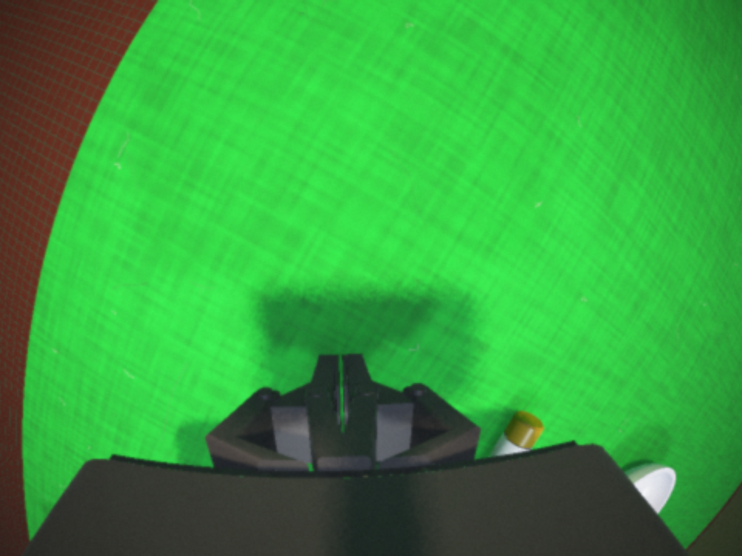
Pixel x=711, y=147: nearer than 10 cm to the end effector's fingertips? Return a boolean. false
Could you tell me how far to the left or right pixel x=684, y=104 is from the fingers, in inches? Something like 6.8 in right.
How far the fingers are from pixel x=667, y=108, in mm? 197 mm away.
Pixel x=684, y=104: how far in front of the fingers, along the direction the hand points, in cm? 1.6 cm.
